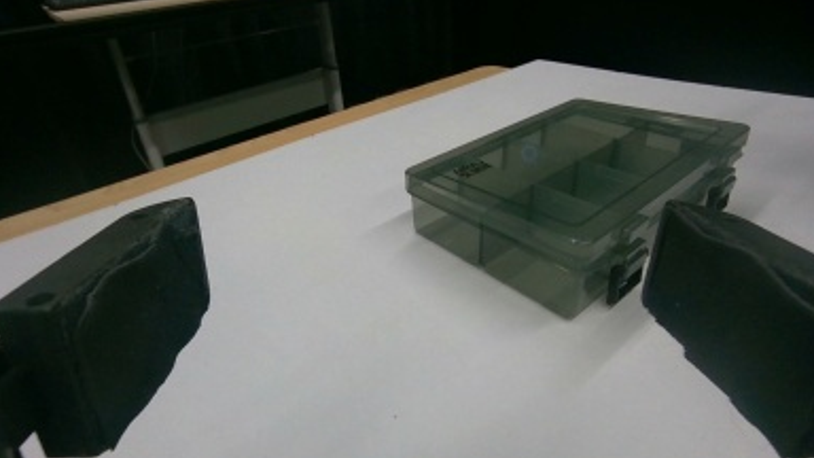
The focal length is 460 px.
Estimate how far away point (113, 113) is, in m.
1.49
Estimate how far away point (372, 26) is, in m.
2.22
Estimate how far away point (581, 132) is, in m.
0.35
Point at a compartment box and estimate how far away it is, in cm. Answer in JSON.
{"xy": [539, 194], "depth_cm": 28.2}
